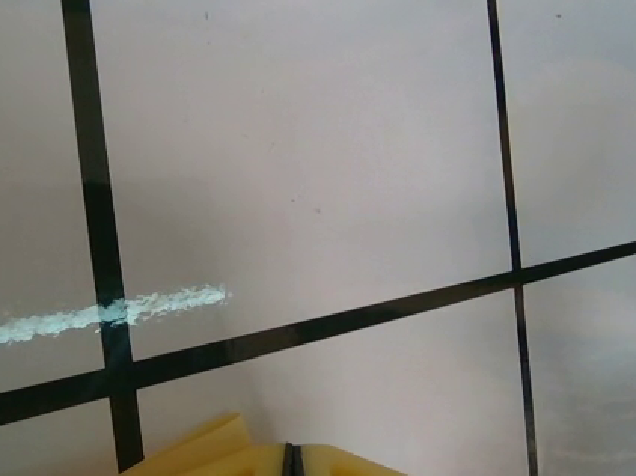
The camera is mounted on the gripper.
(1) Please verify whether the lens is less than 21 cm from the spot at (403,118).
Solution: yes
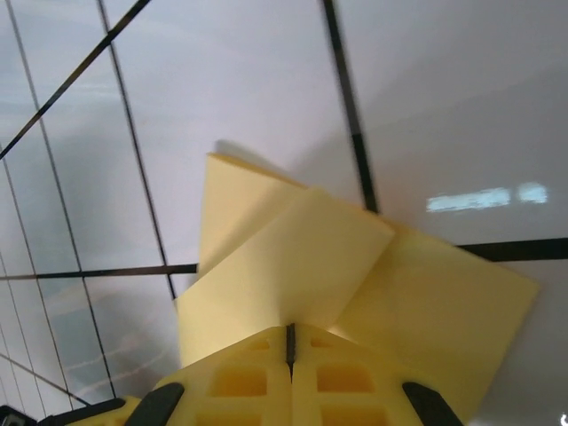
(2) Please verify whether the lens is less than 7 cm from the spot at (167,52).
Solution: no
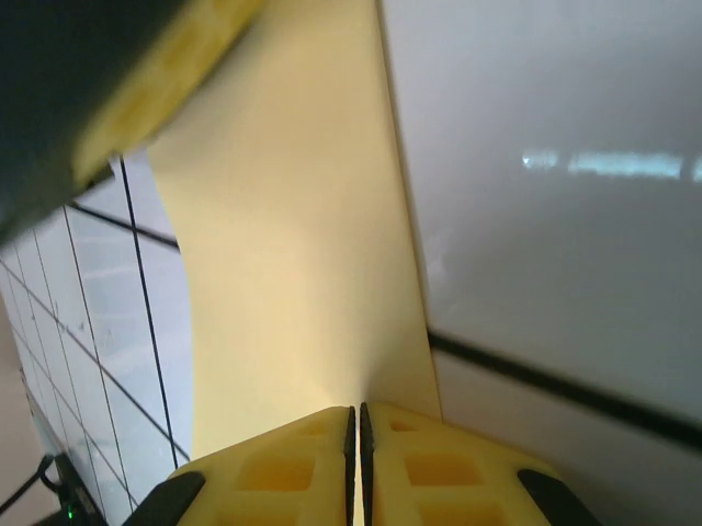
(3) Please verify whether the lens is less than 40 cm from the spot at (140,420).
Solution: yes
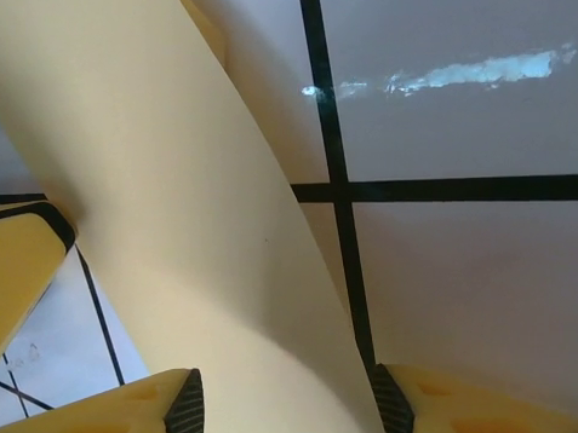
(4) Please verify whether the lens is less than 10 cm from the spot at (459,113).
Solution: yes
